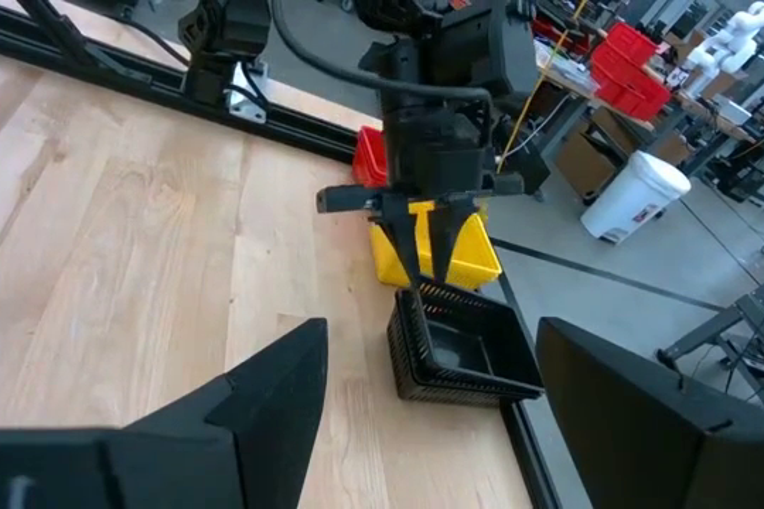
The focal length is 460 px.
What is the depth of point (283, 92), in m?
0.733
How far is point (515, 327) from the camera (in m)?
0.515
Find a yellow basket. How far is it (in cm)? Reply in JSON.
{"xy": [476, 269], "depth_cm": 54.7}
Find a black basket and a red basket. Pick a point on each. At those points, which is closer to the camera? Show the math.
Black basket: pixel (460, 347), depth ≈ 53.3 cm
Red basket: pixel (627, 40), depth ≈ 253.7 cm
Depths: 53.3 < 253.7
Closer: black basket
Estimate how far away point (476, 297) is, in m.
0.509
